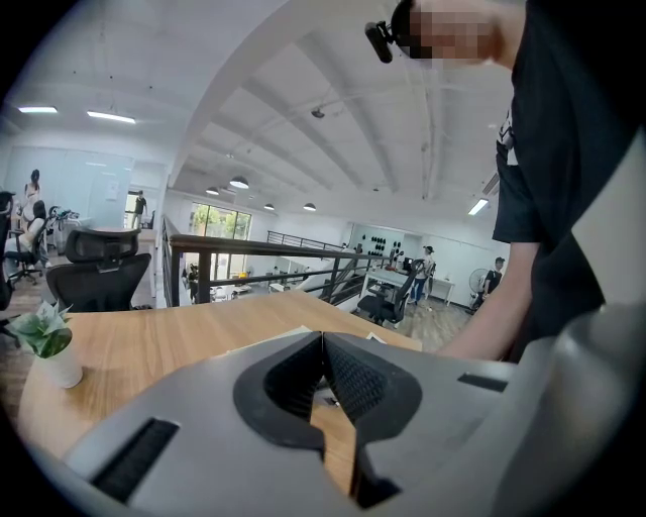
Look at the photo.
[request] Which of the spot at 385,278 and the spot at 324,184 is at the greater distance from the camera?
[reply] the spot at 324,184
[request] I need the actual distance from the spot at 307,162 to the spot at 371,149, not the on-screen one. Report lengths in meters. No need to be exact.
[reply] about 2.2 m
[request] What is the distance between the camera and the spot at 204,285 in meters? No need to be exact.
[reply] about 0.7 m
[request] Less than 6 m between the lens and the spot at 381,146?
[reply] yes
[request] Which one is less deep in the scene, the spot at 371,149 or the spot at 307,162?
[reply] the spot at 371,149
